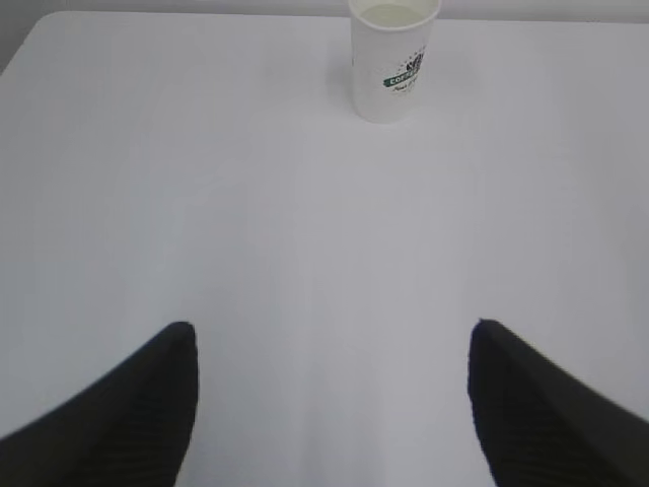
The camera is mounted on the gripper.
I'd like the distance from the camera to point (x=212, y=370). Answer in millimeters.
350 millimeters
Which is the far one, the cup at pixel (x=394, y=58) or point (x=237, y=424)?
the cup at pixel (x=394, y=58)
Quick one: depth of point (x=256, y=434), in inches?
12.8 inches
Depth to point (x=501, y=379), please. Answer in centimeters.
9.7 centimeters
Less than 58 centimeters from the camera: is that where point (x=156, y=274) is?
yes
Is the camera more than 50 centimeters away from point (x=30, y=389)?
no
